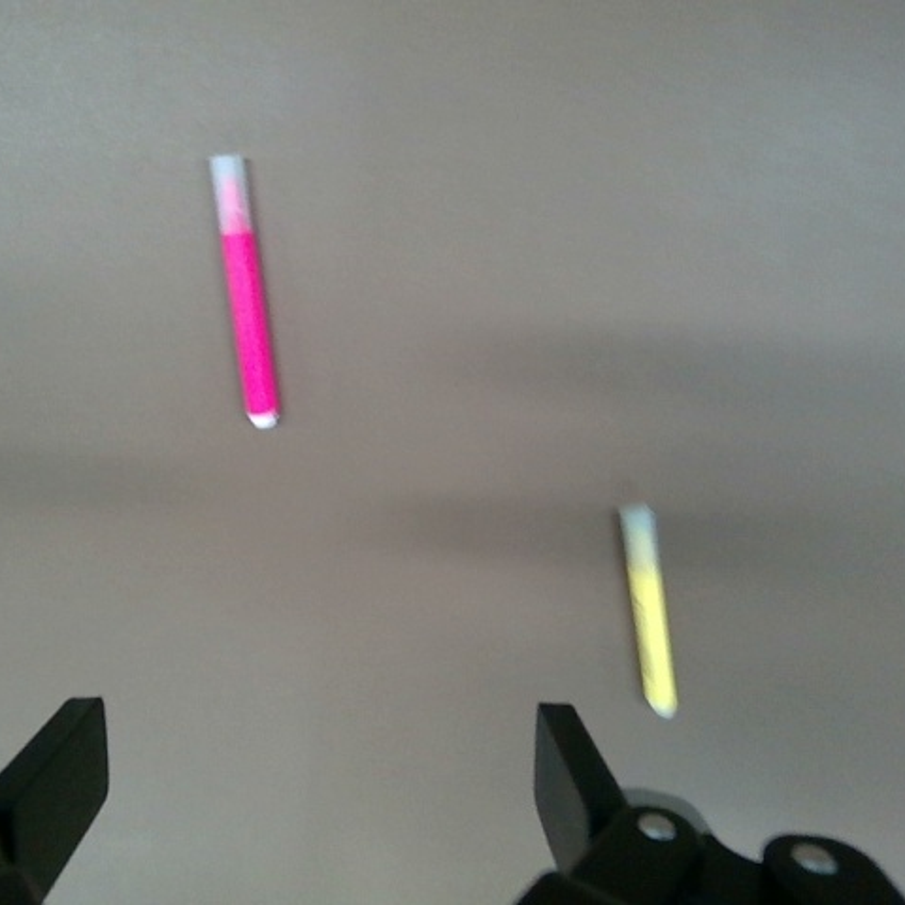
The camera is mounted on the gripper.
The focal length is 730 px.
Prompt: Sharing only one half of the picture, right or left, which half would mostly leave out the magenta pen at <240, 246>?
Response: right

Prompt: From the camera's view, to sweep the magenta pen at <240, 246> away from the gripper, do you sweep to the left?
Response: yes

